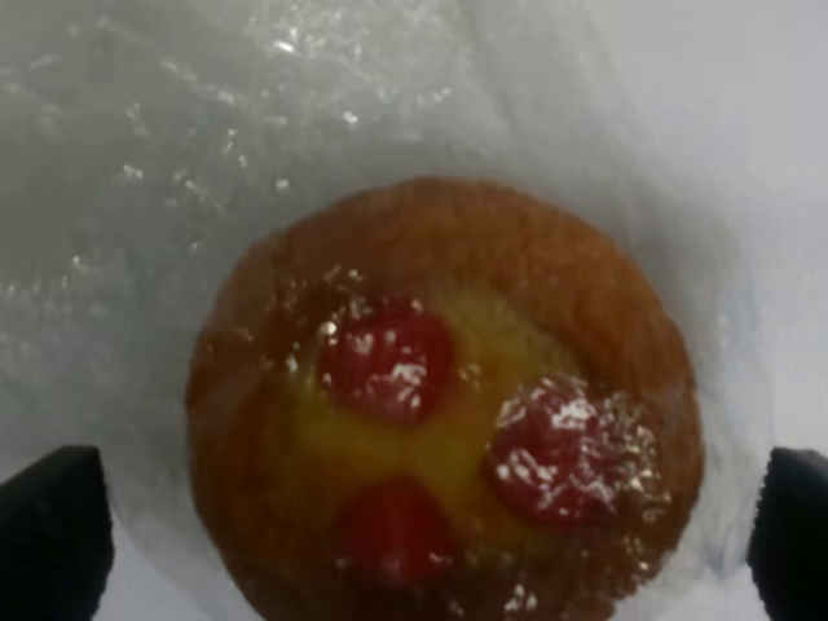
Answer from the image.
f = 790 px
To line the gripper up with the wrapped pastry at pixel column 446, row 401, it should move 0.1 cm right and 2.1 cm up.
